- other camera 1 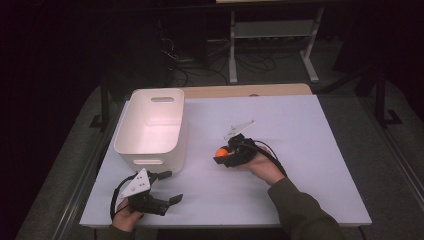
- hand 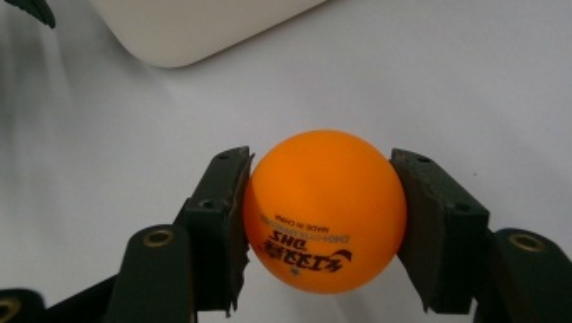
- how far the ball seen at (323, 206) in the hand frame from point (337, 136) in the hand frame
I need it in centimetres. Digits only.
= 1.7
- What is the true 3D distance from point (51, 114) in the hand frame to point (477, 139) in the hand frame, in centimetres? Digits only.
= 23.1
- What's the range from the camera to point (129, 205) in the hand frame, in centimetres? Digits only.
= 17.7
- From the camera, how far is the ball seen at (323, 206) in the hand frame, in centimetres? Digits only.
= 6.8
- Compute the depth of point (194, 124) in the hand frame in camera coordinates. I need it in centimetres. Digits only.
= 19.4
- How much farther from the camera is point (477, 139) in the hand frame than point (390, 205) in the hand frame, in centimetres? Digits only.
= 9.6
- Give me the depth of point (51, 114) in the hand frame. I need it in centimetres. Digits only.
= 21.1
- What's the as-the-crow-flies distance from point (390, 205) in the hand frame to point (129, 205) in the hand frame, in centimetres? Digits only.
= 14.3
